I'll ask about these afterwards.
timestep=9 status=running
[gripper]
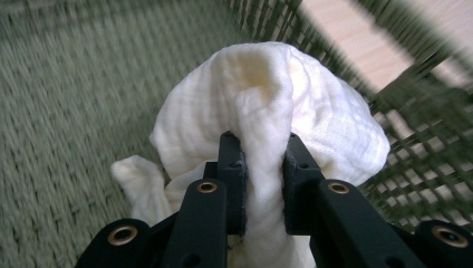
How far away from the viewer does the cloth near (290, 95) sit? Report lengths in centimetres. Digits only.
8.9
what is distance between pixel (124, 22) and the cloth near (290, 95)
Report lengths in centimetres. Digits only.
21.2
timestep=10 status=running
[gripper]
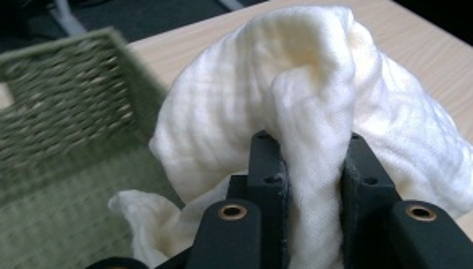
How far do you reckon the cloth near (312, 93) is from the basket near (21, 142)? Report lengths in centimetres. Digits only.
31.3
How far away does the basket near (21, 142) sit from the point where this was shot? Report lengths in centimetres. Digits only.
32.6
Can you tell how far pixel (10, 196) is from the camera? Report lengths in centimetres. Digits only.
32.4
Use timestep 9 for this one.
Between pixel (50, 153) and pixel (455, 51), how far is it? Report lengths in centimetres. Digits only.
24.5
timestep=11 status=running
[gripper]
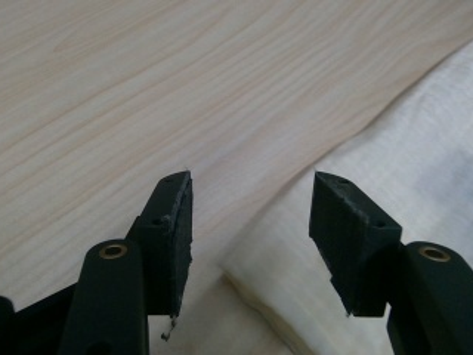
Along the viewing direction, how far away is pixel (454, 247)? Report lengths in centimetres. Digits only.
14.4
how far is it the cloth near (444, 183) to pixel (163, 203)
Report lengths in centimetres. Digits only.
14.3
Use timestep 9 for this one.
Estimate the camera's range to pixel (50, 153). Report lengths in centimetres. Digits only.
17.5
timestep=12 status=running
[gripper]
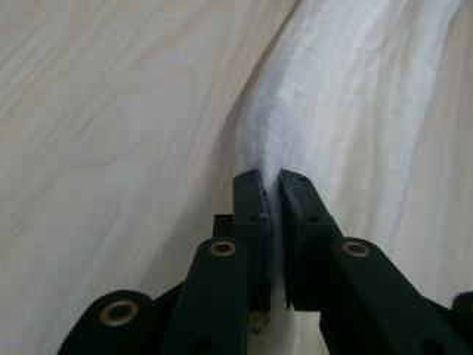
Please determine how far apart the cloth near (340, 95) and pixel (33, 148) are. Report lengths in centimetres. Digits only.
13.1
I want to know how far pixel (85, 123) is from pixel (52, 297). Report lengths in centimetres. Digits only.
6.7
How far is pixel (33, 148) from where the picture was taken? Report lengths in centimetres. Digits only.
12.6
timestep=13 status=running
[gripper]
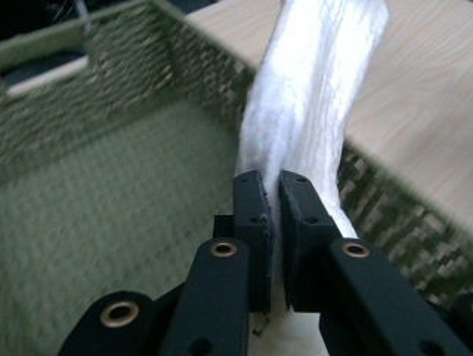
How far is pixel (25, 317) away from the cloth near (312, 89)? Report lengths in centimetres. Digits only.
28.3
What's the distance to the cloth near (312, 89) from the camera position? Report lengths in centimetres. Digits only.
14.3
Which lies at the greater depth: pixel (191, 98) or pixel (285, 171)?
pixel (191, 98)
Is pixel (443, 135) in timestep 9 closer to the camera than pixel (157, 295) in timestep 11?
No
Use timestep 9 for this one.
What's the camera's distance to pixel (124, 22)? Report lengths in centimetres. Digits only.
23.0
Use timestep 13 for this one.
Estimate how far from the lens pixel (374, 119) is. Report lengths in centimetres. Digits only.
39.5
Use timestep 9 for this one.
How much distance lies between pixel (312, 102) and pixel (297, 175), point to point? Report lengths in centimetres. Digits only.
5.4
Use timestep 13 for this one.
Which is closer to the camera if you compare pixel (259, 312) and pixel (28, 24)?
pixel (259, 312)
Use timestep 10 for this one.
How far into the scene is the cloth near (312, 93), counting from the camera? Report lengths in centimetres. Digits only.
9.0
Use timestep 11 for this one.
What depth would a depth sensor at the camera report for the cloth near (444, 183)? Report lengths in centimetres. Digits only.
16.0
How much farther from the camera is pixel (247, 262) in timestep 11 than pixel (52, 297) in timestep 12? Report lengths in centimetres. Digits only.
3.1
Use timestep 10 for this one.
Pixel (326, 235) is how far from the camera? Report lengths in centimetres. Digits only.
8.3
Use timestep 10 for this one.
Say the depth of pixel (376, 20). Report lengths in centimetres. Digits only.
58.9
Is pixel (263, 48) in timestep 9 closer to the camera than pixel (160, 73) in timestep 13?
Yes
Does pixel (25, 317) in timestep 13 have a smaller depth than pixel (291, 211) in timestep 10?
No
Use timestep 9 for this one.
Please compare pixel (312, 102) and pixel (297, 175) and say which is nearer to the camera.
pixel (297, 175)
